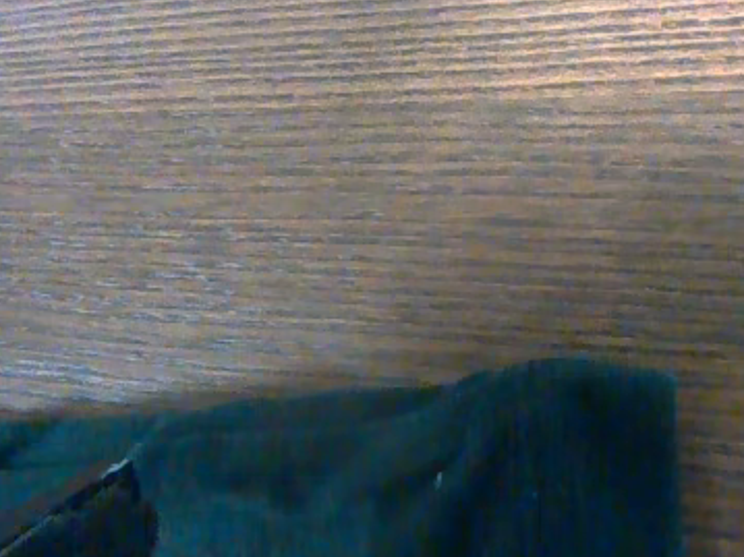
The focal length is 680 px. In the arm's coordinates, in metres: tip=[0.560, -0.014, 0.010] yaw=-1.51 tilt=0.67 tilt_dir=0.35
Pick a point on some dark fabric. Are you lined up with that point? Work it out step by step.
Dark fabric: at (465, 502)
Spot straight below the gripper: (475, 483)
Gap right in the picture: about -0.001 m
Gap up in the picture: about -0.003 m
Picture right, in the arm's axes = (cos(yaw), sin(yaw)) = (cos(-1.51), sin(-1.51)) = (0.061, -0.998)
Picture up, in the arm's axes = (-sin(yaw), cos(yaw)) = (0.998, 0.061)
Move = gap right * picture right + gap up * picture up = -0.001 * (0.061, -0.998) + (-0.003) * (0.998, 0.061) = (-0.003, 0.001) m
Target = tip + move = (0.560, -0.014) + (-0.003, 0.001) = (0.557, -0.013) m
Distance to move = sqrt((-0.003)^2 + 0.001^2) = 0.003 m
Lined up (within 0.02 m)? 0.003 < 0.02, so yes
